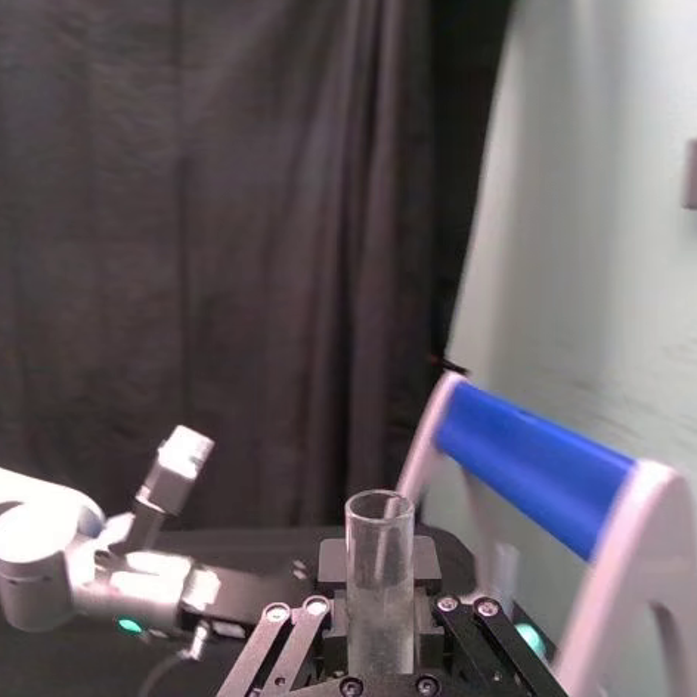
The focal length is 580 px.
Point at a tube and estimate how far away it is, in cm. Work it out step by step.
Position in the image: (374, 616)
Opposite edges: (348, 582), (413, 582)
Span in the image = 413 − 348 = 65 px
Actual span ≈ 1.6 cm
Depth = focal length × actual span ÷ span in the image = 580 × 1.6 ÷ 65 = 14.3 cm
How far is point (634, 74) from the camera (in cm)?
89.0
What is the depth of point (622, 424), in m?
0.891
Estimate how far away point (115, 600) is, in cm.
42.3
